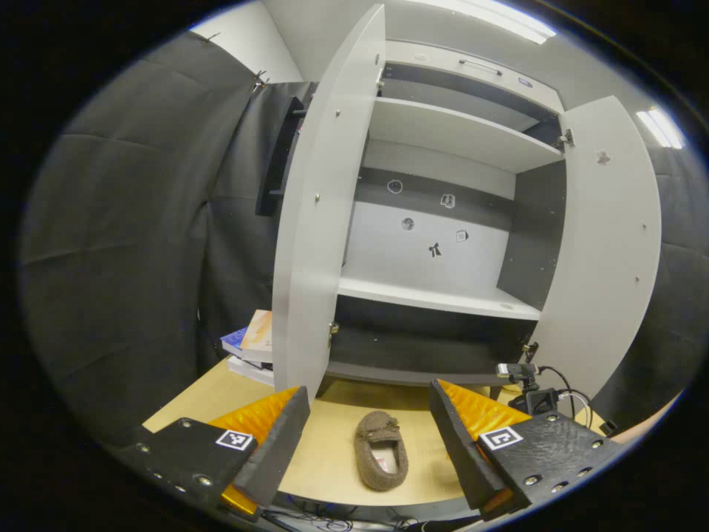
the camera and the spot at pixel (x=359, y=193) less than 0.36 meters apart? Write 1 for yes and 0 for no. 0
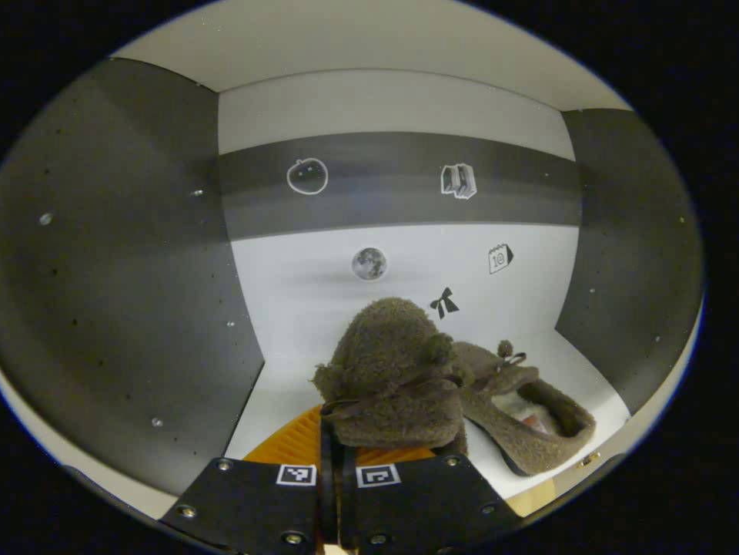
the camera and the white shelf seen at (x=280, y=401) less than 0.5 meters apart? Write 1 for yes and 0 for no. 1
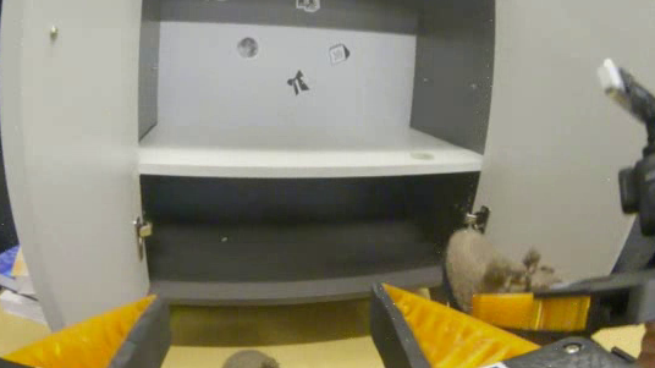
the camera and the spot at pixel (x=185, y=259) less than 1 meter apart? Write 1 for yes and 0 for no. 1
